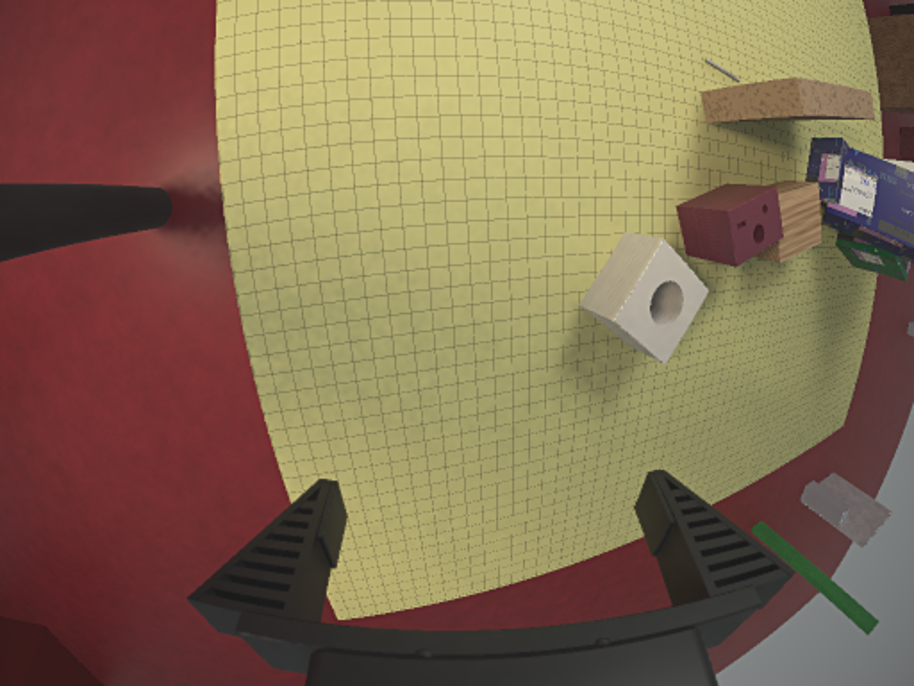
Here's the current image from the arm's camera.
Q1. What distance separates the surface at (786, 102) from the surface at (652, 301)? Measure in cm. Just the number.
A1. 17.6

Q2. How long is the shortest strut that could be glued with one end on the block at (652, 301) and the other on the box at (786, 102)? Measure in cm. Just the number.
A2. 12.4

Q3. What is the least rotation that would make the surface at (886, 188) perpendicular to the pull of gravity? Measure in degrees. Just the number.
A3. 59

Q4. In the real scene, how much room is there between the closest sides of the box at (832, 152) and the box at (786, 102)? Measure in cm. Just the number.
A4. 3.6

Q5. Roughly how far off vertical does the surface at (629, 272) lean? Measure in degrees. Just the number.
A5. 0

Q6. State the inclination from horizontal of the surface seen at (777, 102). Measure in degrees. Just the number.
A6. 90

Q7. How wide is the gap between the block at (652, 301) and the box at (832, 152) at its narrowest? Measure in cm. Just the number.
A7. 21.6

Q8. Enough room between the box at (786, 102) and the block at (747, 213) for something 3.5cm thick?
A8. yep

